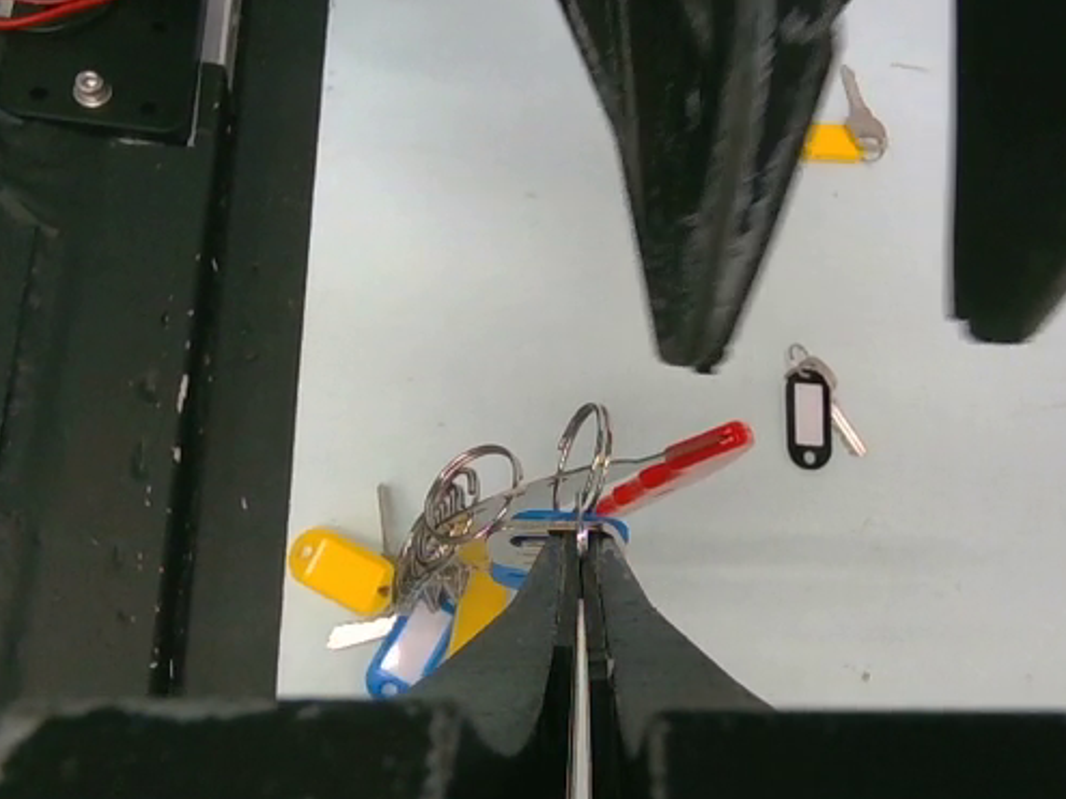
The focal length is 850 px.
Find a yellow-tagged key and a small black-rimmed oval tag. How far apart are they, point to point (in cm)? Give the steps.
Yellow-tagged key: at (332, 565), depth ≈ 32.4 cm
Small black-rimmed oval tag: at (806, 386), depth ≈ 39.7 cm
Difference in the image plane ≈ 21.5 cm
Depth difference = 39.7 - 32.4 = 7.3 cm
Distance = sqrt(difference in the image plane^2 + depth difference^2) = sqrt(21.5^2 + 7.3^2) = 22.7 cm
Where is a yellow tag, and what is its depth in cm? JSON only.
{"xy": [834, 134], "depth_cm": 44.0}
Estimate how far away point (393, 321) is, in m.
0.359
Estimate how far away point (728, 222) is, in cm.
9.1
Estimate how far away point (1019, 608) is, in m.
0.398
